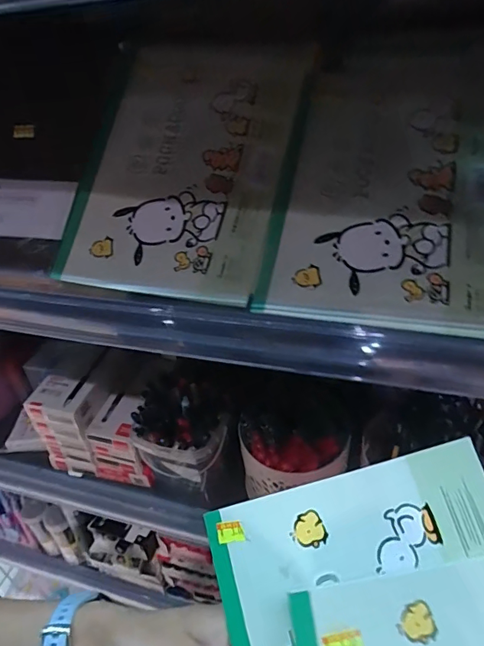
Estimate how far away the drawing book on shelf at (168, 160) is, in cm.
40.2
